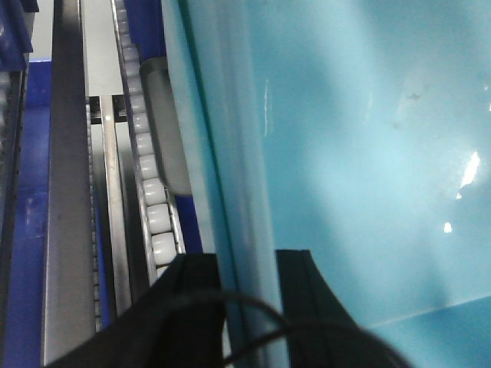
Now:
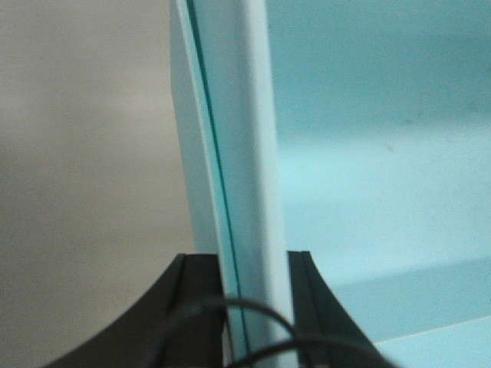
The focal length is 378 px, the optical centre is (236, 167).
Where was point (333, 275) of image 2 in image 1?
[340, 218]
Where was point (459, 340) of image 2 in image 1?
[467, 284]
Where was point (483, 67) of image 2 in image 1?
out of view
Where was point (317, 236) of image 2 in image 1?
[326, 178]
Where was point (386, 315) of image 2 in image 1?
[393, 258]
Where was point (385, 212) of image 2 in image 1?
[398, 154]
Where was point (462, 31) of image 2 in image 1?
out of view
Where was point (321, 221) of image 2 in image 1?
[330, 162]
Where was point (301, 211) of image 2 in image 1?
[310, 152]
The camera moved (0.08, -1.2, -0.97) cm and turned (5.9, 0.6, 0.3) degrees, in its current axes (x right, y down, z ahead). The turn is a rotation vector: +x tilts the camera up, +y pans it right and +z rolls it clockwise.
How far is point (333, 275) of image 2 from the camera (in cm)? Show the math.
Same point in image 1: (340, 218)
Lens distortion: small
Without the rotation = (340, 218) rotated by (-5.9, -0.6, -0.3) degrees = (338, 258)
Parallax in y = 258 - 275 = -17 px
Pixels from centre = 258 - 167 = 91 px
Depth = (focal length * move down - pixels from centre * move ahead) / parallax = (378 * (-1.2) - 91 * (-0.97)) / (-17) = (-453.6 - (-88.27)) / (-17) = -365.33 / (-17) = 21.5 cm
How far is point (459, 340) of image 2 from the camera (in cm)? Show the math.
Same point in image 1: (467, 284)
Lens distortion: small
Without the rotation = (467, 284) rotated by (-5.9, -0.6, -0.3) degrees = (471, 326)
Parallax in y = 326 - 340 = -14 px
Pixels from centre = 326 - 167 = 159 px
Depth = (focal length * move down - pixels from centre * move ahead) / parallax = (378 * (-1.2) - 159 * (-0.97)) / (-14) = (-453.6 - (-154.23)) / (-14) = -299.37 / (-14) = 21.4 cm
